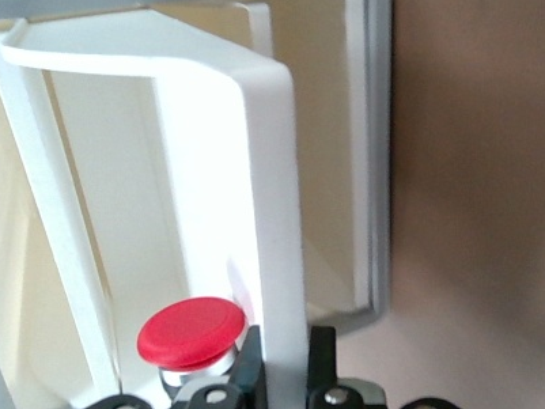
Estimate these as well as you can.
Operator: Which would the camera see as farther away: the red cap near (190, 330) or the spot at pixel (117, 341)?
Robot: I'd go with the spot at pixel (117, 341).
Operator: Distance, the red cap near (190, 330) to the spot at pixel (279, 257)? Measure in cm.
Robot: Somewhere around 6.3 cm.
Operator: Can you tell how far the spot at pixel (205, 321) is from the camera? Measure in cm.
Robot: Maybe 18.4 cm.
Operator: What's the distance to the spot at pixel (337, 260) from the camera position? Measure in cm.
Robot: About 43.6 cm.
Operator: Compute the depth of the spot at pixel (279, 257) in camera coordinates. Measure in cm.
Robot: 13.2 cm, roughly.
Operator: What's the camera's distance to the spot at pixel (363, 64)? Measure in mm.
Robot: Close to 341 mm.
